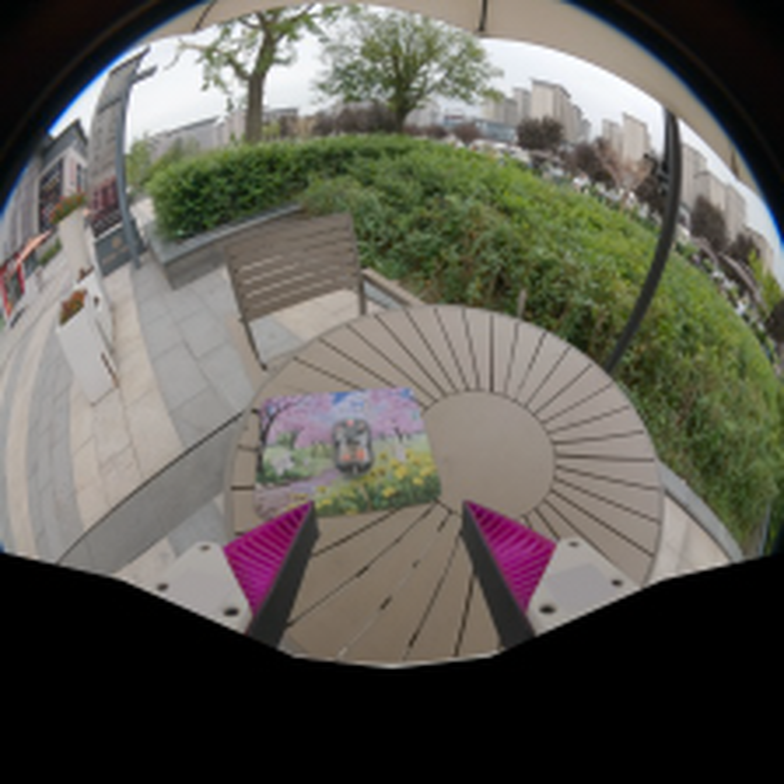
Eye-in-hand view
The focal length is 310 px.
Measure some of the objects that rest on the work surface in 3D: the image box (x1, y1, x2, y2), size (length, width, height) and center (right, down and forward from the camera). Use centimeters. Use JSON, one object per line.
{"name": "colorful floral placemat", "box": [256, 388, 441, 522], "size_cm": [27.2, 21.5, 2.5], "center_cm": [-7.7, 8.0, 45.8]}

